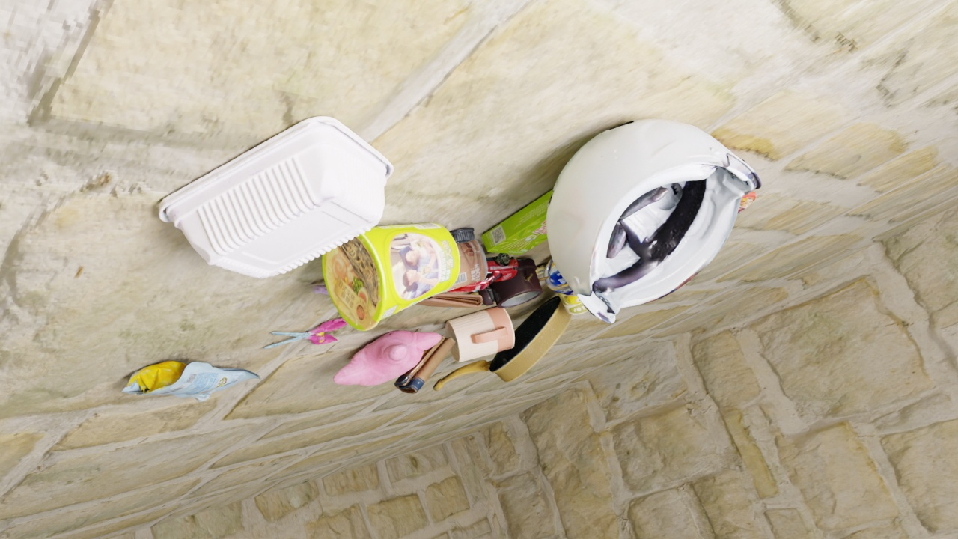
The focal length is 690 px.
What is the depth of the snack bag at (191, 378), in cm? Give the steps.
Edge pixels: (123, 391), (258, 377)
Real size parallel to the image plane: about 19.4 cm
Size in pixels = sqrt((258 - 123)^2 + (391 - 377)^2) = 136 px
Depth = focal length * real size / size in pixels = 690 * 19.4 / 136 = 98.4 cm
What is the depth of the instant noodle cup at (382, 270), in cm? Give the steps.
Edge pixels: (331, 299), (453, 237)
Real size parallel to the image plane: about 15.0 cm
Size in pixels = sqrt((453 - 331)^2 + (299 - 237)^2) = 137 px
Depth = focal length * real size / size in pixels = 690 * 15.0 / 137 = 75.5 cm
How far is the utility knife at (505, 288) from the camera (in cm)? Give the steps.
Edge pixels: (463, 293), (542, 290)
Real size parallel to the image plane: about 13.0 cm
Size in pixels = sqrt((542 - 463)^2 + (293 - 290)^2) = 79 px
Depth = focal length * real size / size in pixels = 690 * 13.0 / 79 = 113.5 cm
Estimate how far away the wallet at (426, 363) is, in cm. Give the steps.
Edge pixels: (401, 391), (453, 339)
Real size parallel to the image plane: about 12.9 cm
Size in pixels = sqrt((453 - 401)^2 + (391 - 339)^2) = 74 px
Depth = focal length * real size / size in pixels = 690 * 12.9 / 74 = 120.3 cm
